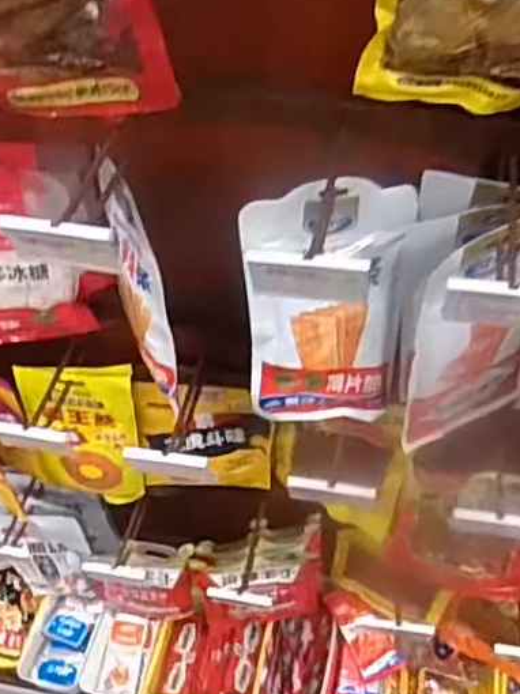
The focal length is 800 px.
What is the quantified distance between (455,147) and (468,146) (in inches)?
0.44

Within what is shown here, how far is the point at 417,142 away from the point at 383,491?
1.458 feet

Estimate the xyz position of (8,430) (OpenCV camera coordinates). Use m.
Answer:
(-0.244, 0.083, 0.765)

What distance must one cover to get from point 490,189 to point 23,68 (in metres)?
0.36

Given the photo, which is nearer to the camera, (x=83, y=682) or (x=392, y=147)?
(x=392, y=147)

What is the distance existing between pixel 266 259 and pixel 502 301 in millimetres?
154

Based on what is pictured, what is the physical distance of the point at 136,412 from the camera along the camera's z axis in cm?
90.9

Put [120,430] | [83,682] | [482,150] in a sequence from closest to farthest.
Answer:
[482,150] < [120,430] < [83,682]

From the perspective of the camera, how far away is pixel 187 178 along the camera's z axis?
789 millimetres

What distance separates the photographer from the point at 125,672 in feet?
4.06

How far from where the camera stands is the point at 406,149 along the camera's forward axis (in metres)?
0.68

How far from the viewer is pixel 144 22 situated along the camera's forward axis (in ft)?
1.83

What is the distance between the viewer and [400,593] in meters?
1.21

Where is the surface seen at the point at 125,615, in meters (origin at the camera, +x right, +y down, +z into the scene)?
(-0.220, 0.443, 1.270)

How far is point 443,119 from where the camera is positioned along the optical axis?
2.167 feet

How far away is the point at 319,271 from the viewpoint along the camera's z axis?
528 mm

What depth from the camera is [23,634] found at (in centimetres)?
129.2

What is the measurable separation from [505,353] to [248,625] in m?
0.73

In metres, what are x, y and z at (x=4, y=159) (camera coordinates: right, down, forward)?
(-0.213, -0.154, 0.677)

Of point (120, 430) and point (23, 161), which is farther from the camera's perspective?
point (120, 430)

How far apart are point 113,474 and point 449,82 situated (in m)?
0.62

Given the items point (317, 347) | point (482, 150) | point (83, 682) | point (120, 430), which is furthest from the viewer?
point (83, 682)
